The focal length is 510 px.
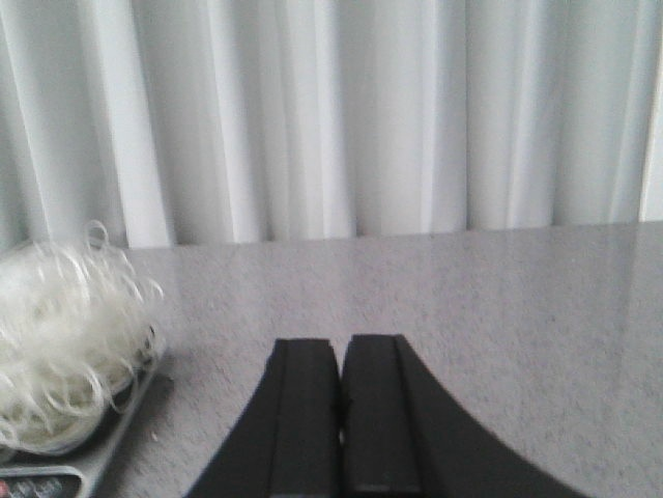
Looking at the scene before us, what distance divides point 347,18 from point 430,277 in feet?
1.14

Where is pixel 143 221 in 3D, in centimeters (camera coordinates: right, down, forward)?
(-26.4, -2.2, 73.2)

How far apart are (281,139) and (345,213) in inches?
5.36

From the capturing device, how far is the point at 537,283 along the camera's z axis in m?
0.55

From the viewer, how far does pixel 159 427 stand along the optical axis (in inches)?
14.06

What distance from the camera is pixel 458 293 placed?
1.750 ft

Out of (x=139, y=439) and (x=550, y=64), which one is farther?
(x=550, y=64)

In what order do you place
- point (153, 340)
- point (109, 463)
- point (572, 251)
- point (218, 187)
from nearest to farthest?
point (109, 463) < point (153, 340) < point (572, 251) < point (218, 187)

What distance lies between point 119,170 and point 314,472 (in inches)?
28.18

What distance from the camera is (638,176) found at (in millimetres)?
701

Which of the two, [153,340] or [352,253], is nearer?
[153,340]

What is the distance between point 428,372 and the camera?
9.3 cm

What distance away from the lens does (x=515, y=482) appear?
0.06m

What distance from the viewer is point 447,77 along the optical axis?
67.2cm

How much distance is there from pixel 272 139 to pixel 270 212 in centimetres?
10.4

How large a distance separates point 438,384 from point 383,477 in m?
0.02

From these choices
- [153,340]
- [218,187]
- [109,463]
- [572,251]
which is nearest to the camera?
[109,463]

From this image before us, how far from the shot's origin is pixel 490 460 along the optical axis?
0.226 ft

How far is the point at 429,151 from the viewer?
27.69 inches

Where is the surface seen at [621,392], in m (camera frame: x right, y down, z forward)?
(0.208, 0.110, 0.366)

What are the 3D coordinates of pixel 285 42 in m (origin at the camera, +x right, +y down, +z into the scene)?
(-0.056, -0.253, 0.666)

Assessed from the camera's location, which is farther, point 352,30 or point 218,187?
point 218,187

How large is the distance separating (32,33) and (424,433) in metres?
0.75
